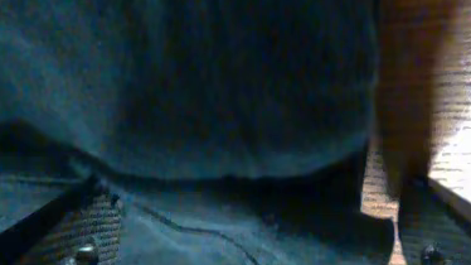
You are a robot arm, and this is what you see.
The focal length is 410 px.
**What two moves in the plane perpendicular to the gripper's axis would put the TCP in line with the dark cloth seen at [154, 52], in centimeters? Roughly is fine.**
Move the gripper 2 cm left and 4 cm up.

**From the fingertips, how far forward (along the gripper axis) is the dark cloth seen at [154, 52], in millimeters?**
That'd be 9 mm.

